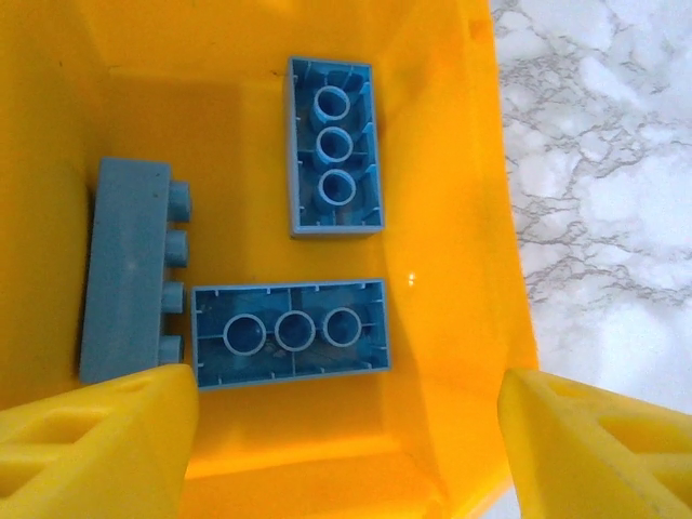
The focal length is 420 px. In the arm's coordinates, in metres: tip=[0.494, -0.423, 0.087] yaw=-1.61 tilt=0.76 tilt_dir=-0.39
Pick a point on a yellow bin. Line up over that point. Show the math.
Yellow bin: pixel (454, 216)
Going straight down, the gripper lands at: (307, 373)
Offset right in the picture: about 0.031 m
Offset up in the picture: about 0.044 m
Picture right, in the arm's axes = (cos(yaw), sin(yaw)) = (cos(-1.61), sin(-1.61)) = (-0.039, -0.999)
Picture up, in the arm's axes = (-sin(yaw), cos(yaw)) = (0.999, -0.039)
Move = offset right * picture right + offset up * picture up = 0.031 * (-0.039, -0.999) + 0.044 * (0.999, -0.039) = (0.043, -0.033) m
Goal = tip + move = (0.494, -0.423) + (0.043, -0.033) = (0.537, -0.456) m
Length of the move = sqrt(0.043^2 + (-0.033)^2) = 0.054 m
Lined up to begin with (within 0.02 m)? 0.054 >= 0.02, so no
